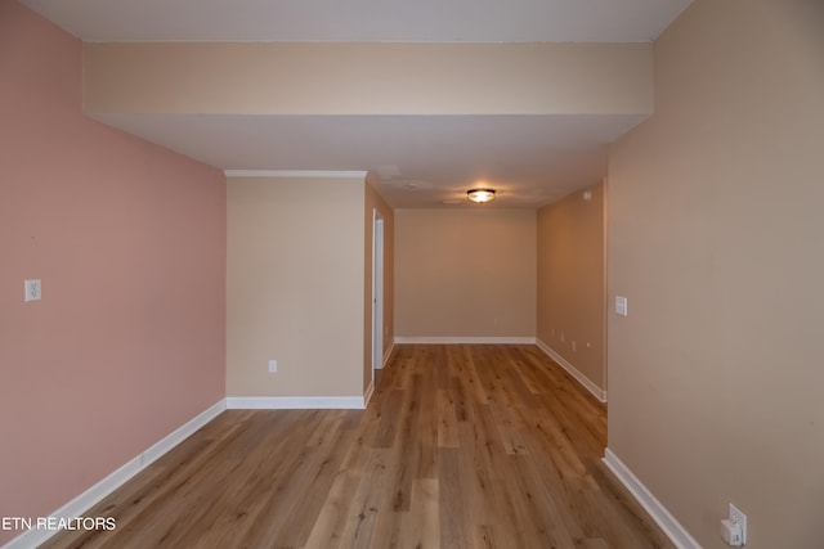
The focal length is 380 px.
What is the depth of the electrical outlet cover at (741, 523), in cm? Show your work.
Endpoints: (730, 503), (746, 543)
Physical size ≈ 17.5 cm
Apparent size = √((746 − 730)² + (543 − 503)²) = 43 px
Distance = focal length × physical size / apparent size = 380 × 17.5 / 43 = 154.7 cm
